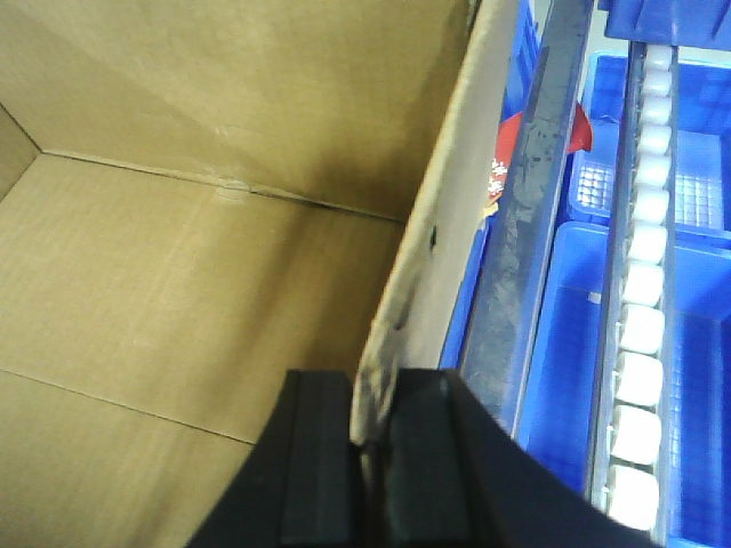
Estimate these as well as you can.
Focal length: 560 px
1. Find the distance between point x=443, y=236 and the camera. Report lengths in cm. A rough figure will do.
13 cm
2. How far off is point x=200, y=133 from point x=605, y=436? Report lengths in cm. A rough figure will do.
29 cm
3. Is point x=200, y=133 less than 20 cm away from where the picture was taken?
no
